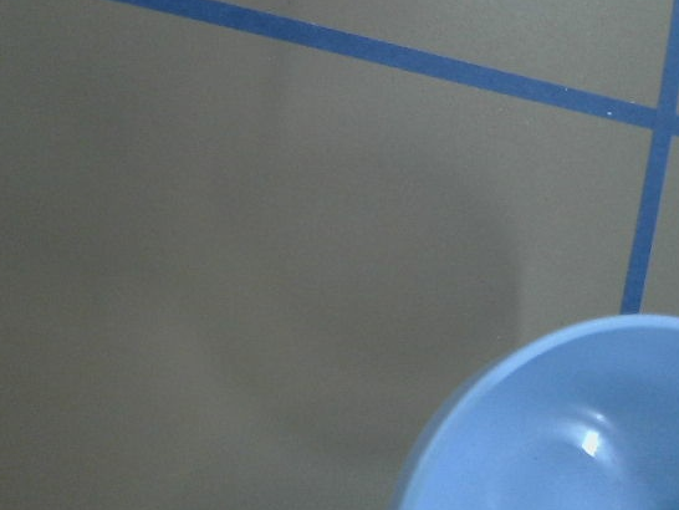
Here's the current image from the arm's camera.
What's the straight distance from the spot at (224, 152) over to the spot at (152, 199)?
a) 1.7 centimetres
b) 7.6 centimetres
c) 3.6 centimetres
c

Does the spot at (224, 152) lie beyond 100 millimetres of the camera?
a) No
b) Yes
b

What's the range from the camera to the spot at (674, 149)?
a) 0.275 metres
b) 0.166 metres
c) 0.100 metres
a

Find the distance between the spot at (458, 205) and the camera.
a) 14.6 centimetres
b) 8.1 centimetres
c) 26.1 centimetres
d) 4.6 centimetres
c

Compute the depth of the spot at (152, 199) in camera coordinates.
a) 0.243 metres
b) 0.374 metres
a

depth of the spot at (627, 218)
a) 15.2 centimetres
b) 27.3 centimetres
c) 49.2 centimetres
b

